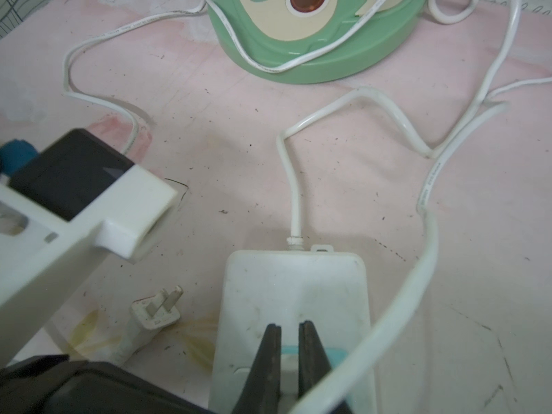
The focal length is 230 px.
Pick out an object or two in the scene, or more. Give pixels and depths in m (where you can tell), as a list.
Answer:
- white cord [430, 249]
- teal socket [336, 354]: 0.113 m
- loose two-pronged plug [155, 313]: 0.160 m

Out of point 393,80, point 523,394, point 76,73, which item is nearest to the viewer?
point 523,394

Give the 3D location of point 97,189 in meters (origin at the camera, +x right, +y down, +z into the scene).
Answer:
(-0.076, -0.007, 0.103)

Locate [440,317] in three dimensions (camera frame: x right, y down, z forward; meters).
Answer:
(0.101, 0.063, 0.138)

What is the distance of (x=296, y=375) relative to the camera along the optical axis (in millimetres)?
109

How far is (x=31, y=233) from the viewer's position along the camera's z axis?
9.2cm

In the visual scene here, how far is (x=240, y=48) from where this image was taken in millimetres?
205

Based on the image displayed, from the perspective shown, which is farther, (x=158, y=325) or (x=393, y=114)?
(x=393, y=114)

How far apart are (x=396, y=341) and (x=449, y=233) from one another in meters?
0.076

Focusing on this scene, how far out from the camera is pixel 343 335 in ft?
0.386

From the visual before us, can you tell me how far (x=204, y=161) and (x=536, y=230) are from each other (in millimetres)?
246

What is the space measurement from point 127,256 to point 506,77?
0.995 ft

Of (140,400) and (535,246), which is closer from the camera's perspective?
(140,400)

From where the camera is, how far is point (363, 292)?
12.5cm

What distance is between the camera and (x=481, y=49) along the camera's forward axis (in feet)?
0.665

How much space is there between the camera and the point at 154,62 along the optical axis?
0.256 metres

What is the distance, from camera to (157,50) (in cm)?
26.2

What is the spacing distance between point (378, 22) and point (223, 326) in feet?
0.783
